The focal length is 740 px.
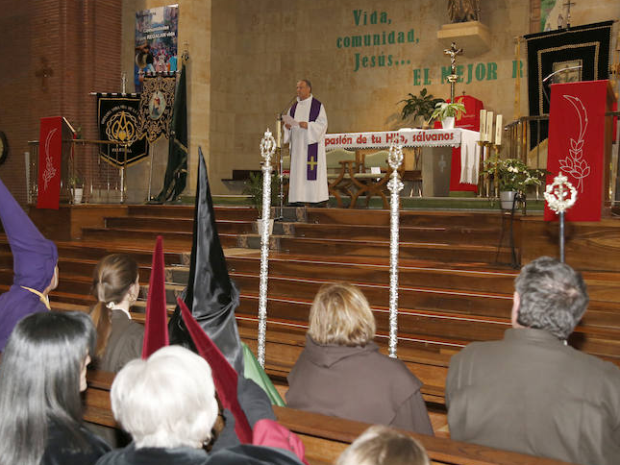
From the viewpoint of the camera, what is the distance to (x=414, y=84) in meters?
13.2

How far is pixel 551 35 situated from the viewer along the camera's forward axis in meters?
8.33

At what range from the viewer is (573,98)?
6.26 meters

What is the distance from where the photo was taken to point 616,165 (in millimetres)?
7791

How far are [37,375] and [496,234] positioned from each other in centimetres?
591

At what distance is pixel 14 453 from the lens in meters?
1.83

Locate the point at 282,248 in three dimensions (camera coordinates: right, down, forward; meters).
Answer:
(-0.31, 0.17, 8.15)

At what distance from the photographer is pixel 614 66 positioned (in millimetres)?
7524

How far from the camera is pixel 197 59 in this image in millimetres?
11833

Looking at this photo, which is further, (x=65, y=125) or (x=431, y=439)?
(x=65, y=125)

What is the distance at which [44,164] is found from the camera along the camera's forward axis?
10.4m

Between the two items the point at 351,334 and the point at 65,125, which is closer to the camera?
the point at 351,334

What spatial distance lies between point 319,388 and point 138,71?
34.2ft

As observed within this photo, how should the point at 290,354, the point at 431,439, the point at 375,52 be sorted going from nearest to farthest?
the point at 431,439
the point at 290,354
the point at 375,52

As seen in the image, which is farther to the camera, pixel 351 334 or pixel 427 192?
pixel 427 192

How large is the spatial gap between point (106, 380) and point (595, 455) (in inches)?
72.8

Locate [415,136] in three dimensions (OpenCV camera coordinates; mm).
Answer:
(1259, -1143, 8876)

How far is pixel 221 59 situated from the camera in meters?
14.5

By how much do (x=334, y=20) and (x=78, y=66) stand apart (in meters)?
4.92

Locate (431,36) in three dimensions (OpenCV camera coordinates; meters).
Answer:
(2.15, -3.50, 13.19)

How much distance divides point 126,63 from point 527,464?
11.5 meters

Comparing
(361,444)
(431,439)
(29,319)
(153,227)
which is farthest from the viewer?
(153,227)

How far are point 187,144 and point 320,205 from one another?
3.06 metres
